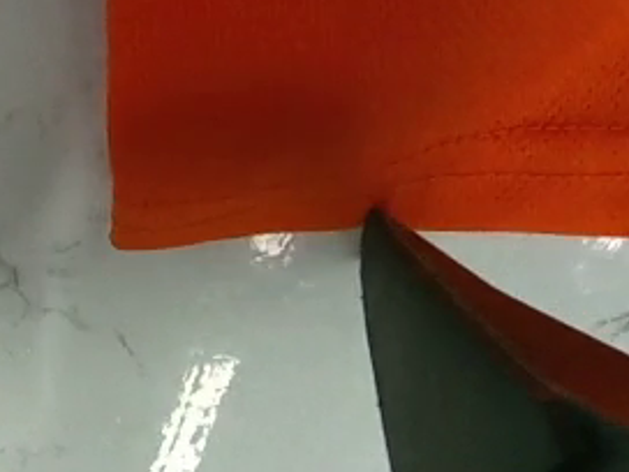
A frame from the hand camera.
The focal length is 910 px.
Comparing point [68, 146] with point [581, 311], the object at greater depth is point [581, 311].
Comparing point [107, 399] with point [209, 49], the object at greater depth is point [107, 399].
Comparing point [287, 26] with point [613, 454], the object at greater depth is point [287, 26].
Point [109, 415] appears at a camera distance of 6.6 inches.
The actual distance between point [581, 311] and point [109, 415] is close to 3.4 inches.
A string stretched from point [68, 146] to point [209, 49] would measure 1.1 inches.
